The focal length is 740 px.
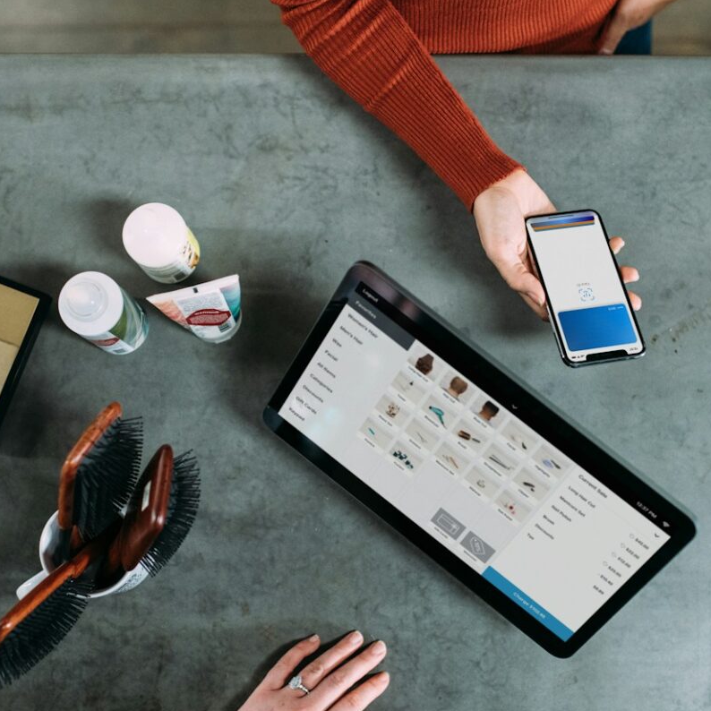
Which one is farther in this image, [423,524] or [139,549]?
[423,524]

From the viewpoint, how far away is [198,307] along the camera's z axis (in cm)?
74

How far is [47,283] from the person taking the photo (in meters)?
0.83

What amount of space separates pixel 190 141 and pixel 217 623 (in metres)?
0.54

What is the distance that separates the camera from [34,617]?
604 millimetres

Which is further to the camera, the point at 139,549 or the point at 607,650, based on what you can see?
the point at 607,650

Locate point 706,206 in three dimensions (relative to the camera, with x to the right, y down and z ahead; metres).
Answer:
(0.39, -0.17, 0.84)

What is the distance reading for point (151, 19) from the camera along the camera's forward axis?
5.22ft

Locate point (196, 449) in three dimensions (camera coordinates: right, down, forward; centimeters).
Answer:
(-17, 10, 80)

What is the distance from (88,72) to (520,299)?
1.87 ft

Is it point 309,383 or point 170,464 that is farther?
point 309,383

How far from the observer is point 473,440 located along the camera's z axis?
2.29ft

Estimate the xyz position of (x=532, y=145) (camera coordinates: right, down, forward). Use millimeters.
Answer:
(201, -240, 848)

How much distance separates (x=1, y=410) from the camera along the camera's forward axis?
2.57 feet

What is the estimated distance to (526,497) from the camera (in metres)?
0.70

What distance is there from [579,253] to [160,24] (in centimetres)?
122

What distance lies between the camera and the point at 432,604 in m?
0.80

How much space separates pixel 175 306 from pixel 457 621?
44 cm

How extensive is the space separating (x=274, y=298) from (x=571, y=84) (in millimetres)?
421

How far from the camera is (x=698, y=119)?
2.79ft

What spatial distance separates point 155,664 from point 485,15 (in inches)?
33.0
